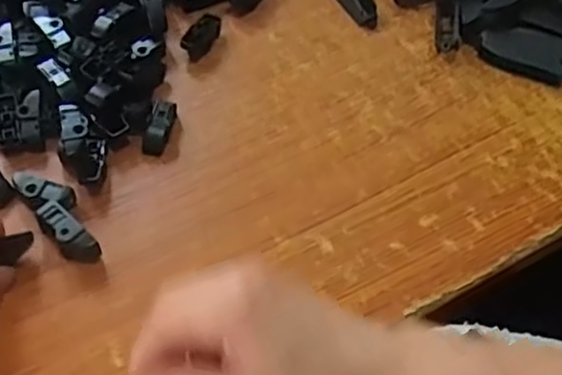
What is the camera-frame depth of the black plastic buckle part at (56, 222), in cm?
47.6
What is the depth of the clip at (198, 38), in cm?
57.0
